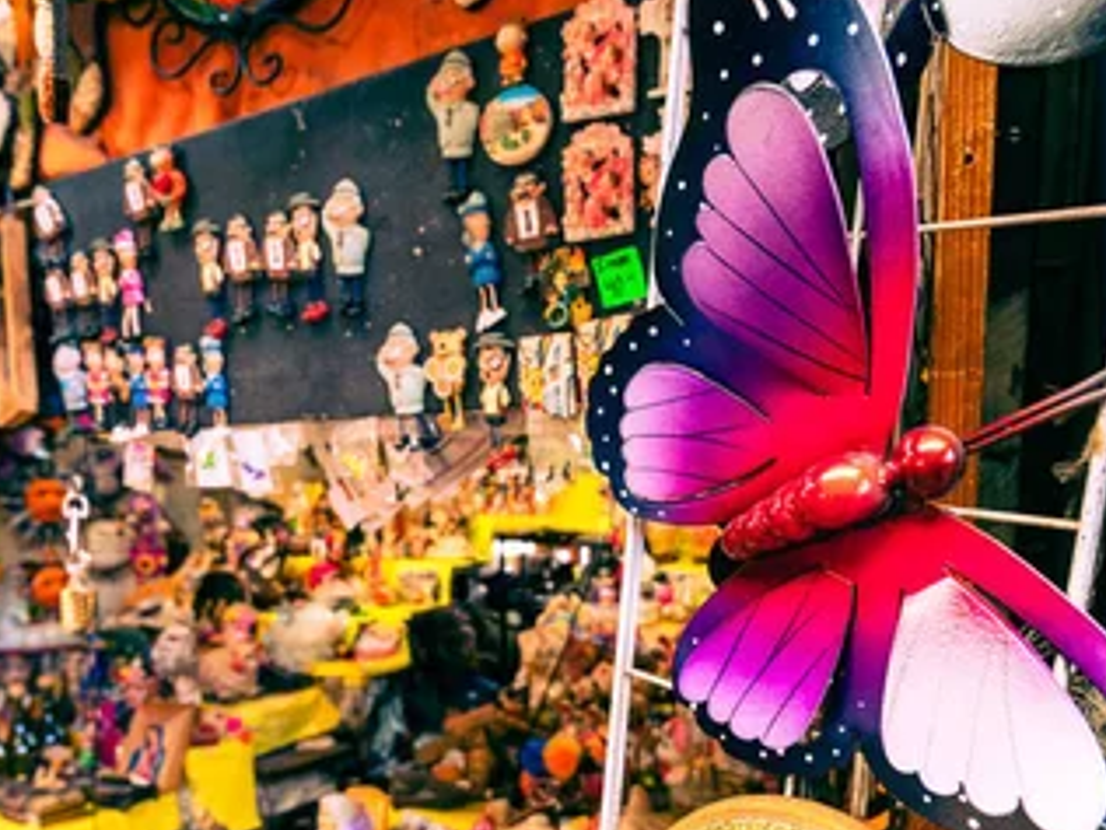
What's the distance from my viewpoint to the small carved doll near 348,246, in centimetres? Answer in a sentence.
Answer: The small carved doll near 348,246 is at a depth of 77.7 centimetres.
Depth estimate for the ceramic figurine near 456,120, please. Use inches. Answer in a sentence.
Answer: The range from the camera to the ceramic figurine near 456,120 is 27.8 inches.
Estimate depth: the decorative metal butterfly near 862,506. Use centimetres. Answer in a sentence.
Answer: The camera is separated from the decorative metal butterfly near 862,506 by 34.9 centimetres.
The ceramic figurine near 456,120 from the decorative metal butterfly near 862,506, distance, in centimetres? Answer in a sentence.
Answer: The ceramic figurine near 456,120 and the decorative metal butterfly near 862,506 are 46.4 centimetres apart.
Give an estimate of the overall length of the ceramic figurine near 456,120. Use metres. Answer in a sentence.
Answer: The object referred to as the ceramic figurine near 456,120 is roughly 0.089 metres long.
